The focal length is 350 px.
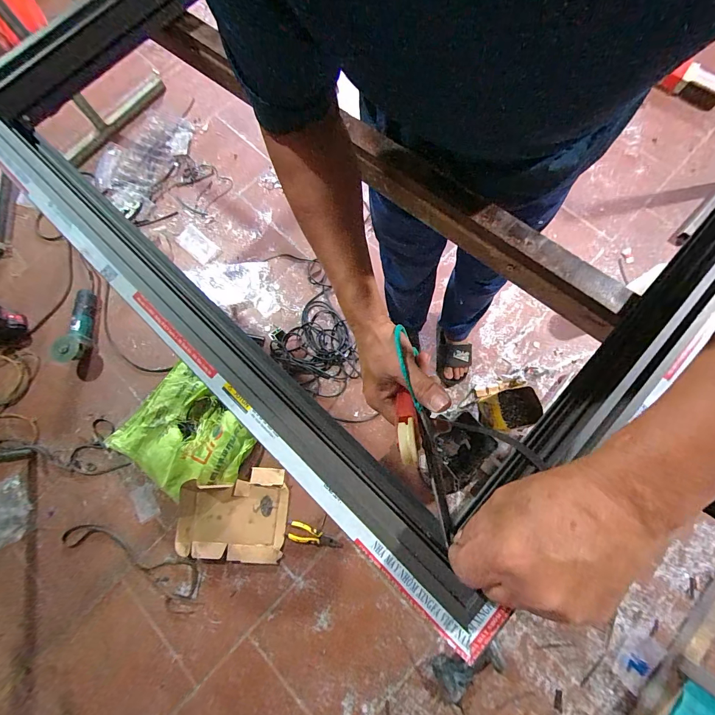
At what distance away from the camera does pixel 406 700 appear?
38.57 inches

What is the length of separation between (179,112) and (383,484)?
1941 millimetres

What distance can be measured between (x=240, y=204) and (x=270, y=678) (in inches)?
64.47

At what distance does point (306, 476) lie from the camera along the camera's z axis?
28.9cm

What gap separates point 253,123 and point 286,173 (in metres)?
1.50

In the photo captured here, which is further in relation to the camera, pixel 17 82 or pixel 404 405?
pixel 17 82

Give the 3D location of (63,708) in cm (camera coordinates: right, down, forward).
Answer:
(-86.4, 103.3, 102.5)

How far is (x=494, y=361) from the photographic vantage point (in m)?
1.20

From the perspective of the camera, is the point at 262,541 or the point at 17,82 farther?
the point at 262,541

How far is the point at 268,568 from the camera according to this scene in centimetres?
108.9

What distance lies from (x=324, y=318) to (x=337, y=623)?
968mm

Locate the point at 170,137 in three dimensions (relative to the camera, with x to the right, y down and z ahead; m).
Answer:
(-0.836, -0.980, 1.556)

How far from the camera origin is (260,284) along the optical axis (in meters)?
1.32

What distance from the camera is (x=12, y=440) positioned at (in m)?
1.18

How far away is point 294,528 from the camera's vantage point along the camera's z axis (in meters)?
1.09

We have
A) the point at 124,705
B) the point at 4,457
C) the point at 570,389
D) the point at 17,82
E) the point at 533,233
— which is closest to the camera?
the point at 570,389

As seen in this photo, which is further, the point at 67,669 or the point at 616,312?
the point at 67,669

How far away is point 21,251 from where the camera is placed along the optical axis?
152.5 centimetres

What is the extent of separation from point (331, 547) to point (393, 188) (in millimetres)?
1043

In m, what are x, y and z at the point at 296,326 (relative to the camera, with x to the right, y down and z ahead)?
(-0.224, -0.115, 1.278)

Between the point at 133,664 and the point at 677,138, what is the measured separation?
260.8cm

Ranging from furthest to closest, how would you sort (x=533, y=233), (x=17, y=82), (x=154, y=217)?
(x=154, y=217)
(x=17, y=82)
(x=533, y=233)

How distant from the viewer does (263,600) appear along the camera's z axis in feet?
3.50
